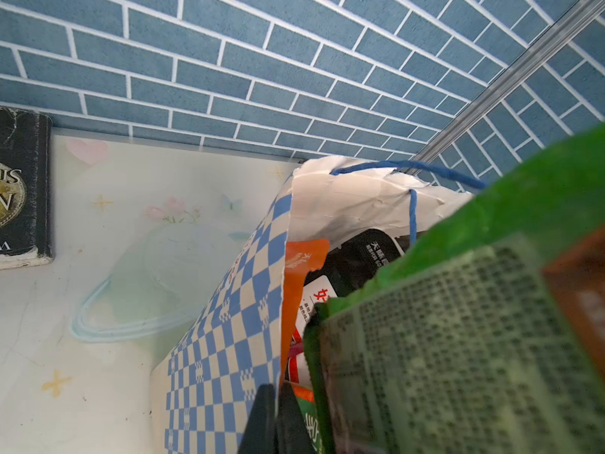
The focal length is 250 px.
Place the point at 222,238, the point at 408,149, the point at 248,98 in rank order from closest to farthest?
the point at 222,238
the point at 248,98
the point at 408,149

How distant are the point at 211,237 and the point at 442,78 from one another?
57.0 centimetres

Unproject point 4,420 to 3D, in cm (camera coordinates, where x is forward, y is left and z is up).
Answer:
(19.2, 27.4, -16.6)

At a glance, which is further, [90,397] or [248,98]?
[248,98]

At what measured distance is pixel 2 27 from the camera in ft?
0.88

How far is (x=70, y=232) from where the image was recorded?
0.29 metres

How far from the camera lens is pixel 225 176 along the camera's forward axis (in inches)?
18.55

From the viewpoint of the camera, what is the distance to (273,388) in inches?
3.13

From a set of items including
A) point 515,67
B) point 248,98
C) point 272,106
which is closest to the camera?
point 248,98

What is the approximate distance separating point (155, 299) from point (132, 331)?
4.3cm

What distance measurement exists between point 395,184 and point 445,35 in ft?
1.55

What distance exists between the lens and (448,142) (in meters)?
0.76

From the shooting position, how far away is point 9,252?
0.24m

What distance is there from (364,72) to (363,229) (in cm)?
40.4

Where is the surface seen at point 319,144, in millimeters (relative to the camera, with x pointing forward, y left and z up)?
(617, -34, 178)

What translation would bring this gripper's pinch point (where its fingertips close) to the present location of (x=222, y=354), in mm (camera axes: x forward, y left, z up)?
(25, 29, -2)

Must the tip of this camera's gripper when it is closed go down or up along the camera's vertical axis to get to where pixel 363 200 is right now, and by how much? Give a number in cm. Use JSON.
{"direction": "up", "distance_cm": 7.3}

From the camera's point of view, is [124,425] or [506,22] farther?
[506,22]

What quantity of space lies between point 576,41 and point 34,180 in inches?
37.14

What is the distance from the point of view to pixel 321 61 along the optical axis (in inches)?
17.87

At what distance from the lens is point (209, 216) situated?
1.341 ft

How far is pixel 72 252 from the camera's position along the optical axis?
284mm

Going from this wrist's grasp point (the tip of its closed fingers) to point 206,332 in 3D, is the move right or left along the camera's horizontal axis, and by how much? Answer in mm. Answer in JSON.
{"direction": "left", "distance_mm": 45}

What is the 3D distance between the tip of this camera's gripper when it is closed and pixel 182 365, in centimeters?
11.8

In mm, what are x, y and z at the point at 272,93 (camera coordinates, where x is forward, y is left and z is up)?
(466, 57, 222)

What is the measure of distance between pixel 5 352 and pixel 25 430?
74mm
